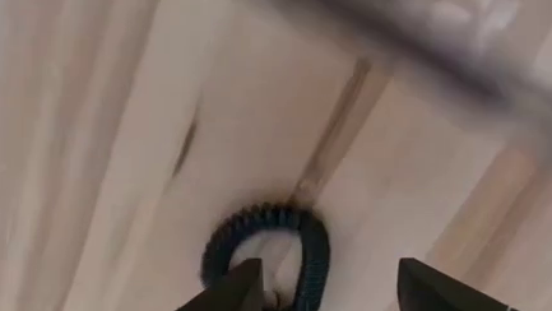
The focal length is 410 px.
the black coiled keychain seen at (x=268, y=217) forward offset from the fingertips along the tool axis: 3cm.
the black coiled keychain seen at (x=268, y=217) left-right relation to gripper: Left.
